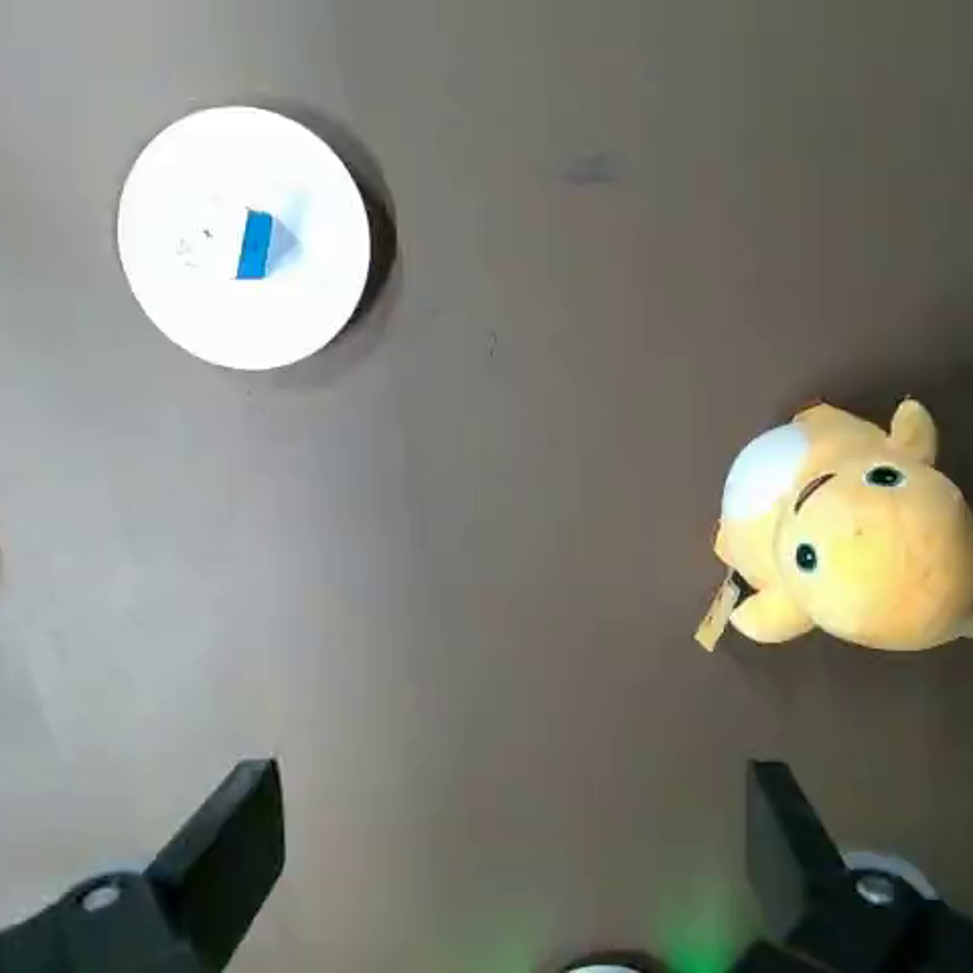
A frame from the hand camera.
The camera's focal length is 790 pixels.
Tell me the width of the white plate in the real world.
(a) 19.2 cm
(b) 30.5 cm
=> a
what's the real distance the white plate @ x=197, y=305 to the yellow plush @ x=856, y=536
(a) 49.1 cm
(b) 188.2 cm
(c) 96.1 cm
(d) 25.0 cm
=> a
